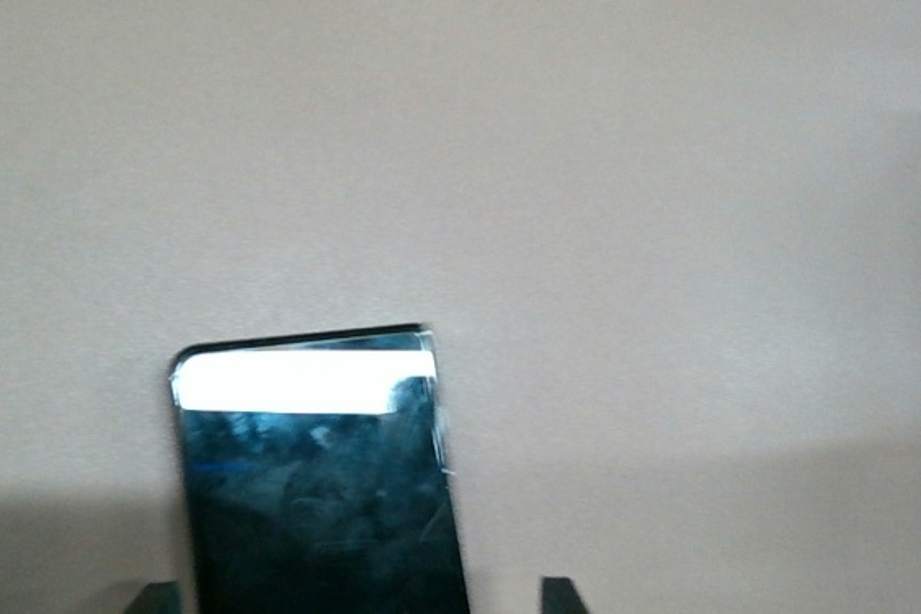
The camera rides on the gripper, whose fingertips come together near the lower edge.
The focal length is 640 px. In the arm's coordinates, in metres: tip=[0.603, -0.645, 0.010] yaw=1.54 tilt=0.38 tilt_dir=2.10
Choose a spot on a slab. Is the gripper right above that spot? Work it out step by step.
Slab: pixel (361, 608)
Where the gripper would land: (355, 586)
Gap right in the image: about 0.001 m
Gap up in the image: about -0.006 m
Image right, in the arm's axes = (cos(yaw), sin(yaw)) = (cos(1.54), sin(1.54)) = (0.031, 1.000)
Image up, in the arm's axes = (-sin(yaw), cos(yaw)) = (-1.000, 0.031)
Move = gap right * image right + gap up * image up = 0.001 * (0.031, 1.000) + (-0.006) * (-1.000, 0.031) = (0.006, 0.001) m
New position = tip + move = (0.603, -0.645) + (0.006, 0.001) = (0.609, -0.644) m
Length of the move = sqrt(0.006^2 + 0.001^2) = 0.006 m
Lined up (within 0.02 m)? 0.006 < 0.02, so yes
